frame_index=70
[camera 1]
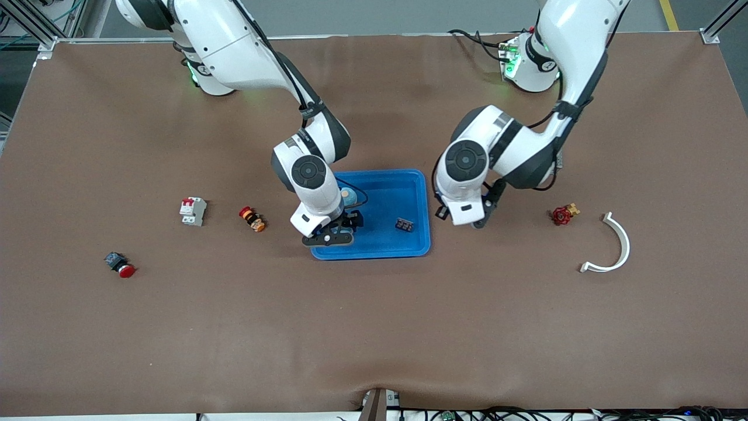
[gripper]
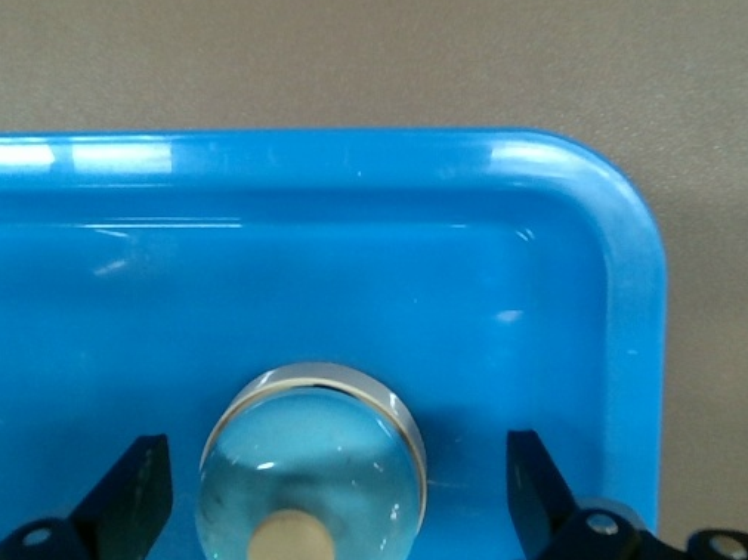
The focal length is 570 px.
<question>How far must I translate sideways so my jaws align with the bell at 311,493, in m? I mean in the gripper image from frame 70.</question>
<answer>left: 0.005</answer>
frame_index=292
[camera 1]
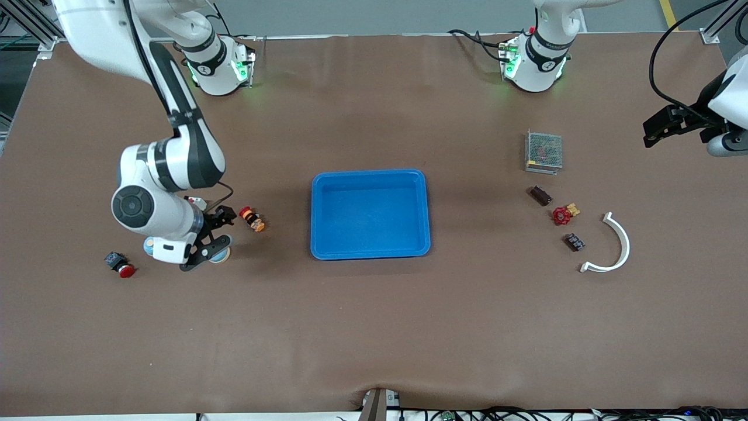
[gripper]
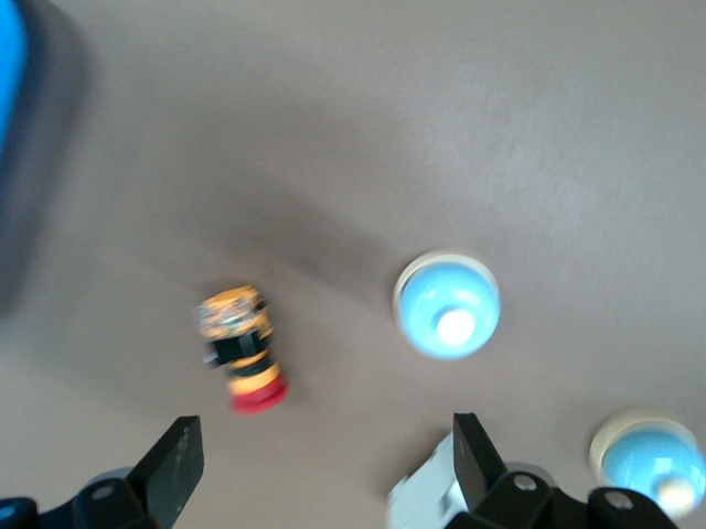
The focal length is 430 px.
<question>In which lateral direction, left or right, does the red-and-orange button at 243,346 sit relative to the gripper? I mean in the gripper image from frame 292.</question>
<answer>left</answer>
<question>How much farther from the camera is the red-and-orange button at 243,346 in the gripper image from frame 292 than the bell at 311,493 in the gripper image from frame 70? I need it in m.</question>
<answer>0.128</answer>
